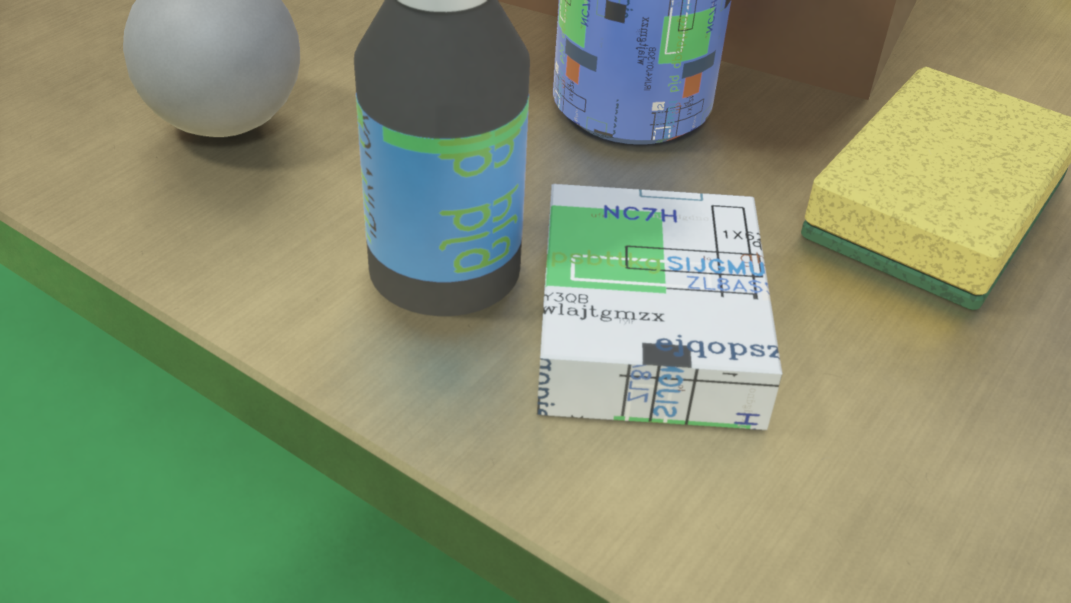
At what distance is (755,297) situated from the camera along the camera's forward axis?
0.345 metres

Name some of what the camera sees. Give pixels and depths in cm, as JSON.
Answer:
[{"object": "sponge", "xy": [942, 185], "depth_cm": 39.2}]

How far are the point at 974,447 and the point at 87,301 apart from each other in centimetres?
29.5

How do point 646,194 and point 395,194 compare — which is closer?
point 395,194

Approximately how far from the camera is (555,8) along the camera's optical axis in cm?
52.3

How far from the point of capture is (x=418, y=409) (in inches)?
13.33

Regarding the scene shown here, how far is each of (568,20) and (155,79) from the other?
0.498 feet

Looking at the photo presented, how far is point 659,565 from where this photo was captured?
0.301 metres

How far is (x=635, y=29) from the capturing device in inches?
16.12

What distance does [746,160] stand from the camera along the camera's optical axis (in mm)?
444

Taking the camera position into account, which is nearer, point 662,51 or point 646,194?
point 646,194

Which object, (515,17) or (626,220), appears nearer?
(626,220)

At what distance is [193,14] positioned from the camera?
0.394 metres

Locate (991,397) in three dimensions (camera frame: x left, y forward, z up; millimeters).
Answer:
(-142, 353, -30)

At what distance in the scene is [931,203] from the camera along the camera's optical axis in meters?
0.384

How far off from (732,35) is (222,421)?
0.871 metres

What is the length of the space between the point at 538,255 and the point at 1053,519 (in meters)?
0.181

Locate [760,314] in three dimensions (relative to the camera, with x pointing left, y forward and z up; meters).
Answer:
(-0.068, 0.339, -0.004)
